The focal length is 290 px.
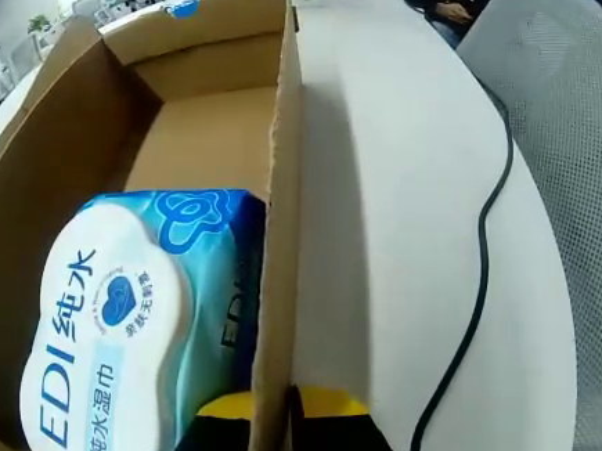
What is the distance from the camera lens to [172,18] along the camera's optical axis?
0.515ft

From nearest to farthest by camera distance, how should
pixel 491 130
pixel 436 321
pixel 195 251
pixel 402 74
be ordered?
pixel 195 251 → pixel 436 321 → pixel 491 130 → pixel 402 74

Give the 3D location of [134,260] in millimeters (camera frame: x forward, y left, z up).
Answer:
(82, 53, -10)

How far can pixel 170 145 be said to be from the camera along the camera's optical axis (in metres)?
0.197

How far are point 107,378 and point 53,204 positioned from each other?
12.7cm

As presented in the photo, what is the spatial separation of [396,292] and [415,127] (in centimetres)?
12.0

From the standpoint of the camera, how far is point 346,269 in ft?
0.458

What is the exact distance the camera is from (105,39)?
157mm

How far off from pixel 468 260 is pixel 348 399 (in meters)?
0.099

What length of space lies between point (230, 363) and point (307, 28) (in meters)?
0.346

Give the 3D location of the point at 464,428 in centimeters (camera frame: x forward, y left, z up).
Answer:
(9.5, -7.9, -8.9)

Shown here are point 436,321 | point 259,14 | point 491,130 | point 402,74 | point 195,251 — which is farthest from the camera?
point 402,74

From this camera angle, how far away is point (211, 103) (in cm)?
21.9

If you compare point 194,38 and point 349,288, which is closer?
point 349,288

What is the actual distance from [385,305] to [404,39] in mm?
296

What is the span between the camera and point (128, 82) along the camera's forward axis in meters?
0.193

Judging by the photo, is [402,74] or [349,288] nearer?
[349,288]

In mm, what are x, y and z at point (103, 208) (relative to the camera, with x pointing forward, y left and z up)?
(95, 76, 9)

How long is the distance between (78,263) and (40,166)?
3.70 inches

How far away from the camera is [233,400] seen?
78mm

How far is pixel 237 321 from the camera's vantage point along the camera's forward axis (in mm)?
95

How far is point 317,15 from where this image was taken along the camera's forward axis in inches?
12.33

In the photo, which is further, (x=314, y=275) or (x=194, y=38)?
(x=194, y=38)
